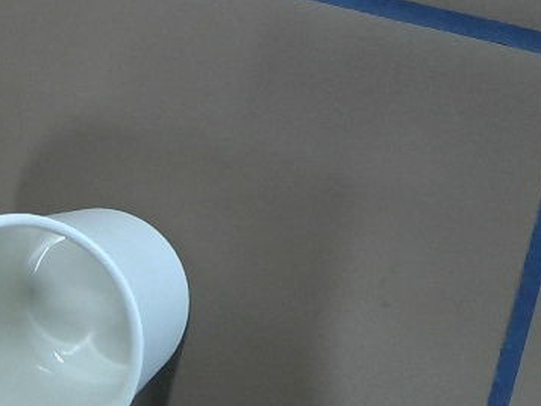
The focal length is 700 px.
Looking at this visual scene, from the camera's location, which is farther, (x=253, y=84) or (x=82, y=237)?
(x=253, y=84)

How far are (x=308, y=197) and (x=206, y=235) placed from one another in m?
0.05

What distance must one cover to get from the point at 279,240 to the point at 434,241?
0.07 metres

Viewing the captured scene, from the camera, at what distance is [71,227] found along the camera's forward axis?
0.890ft

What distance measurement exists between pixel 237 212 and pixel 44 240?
96 millimetres

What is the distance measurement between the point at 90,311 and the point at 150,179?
7.2 cm

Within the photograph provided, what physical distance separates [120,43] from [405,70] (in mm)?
141

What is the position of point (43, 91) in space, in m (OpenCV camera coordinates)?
(-0.114, -0.056, 0.355)

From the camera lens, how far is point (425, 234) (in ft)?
1.09

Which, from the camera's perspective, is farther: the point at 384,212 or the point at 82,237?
the point at 384,212

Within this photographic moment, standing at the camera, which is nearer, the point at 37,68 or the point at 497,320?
the point at 497,320

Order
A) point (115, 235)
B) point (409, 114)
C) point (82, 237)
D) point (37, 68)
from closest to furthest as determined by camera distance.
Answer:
point (82, 237), point (115, 235), point (409, 114), point (37, 68)

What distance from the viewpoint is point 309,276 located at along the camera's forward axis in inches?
13.43

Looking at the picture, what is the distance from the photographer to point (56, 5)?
35.1 cm

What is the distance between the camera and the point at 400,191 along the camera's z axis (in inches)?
13.07

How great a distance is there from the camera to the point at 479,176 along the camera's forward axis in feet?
1.07

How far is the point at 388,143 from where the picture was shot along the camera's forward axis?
331 mm

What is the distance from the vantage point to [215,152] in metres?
0.34

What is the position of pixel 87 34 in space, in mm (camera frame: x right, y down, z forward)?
(-91, -84, 350)

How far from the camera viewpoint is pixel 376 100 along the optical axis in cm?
33.1

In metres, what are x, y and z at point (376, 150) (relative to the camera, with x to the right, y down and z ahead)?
(0.051, -0.025, 0.332)

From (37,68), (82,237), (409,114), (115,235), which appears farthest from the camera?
(37,68)
